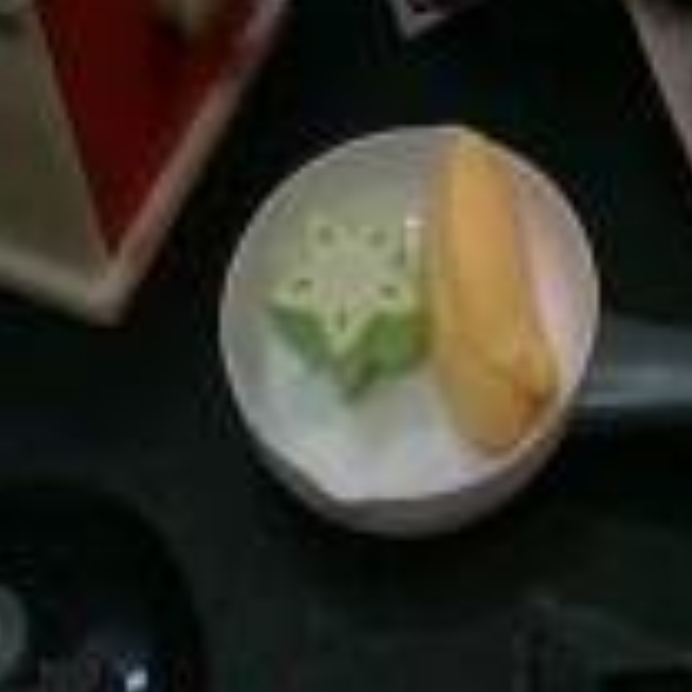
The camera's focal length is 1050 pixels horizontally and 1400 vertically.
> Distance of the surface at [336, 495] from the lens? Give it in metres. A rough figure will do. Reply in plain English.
The surface at [336, 495] has a depth from the camera of 0.32 metres.
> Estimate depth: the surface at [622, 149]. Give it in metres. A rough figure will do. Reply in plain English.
In camera coordinates, the surface at [622, 149] has a depth of 0.42 metres.
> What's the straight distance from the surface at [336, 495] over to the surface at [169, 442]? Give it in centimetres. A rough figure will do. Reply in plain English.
Going straight from the surface at [336, 495] to the surface at [169, 442] covers 8 centimetres.
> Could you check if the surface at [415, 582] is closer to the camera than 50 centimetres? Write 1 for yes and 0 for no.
1
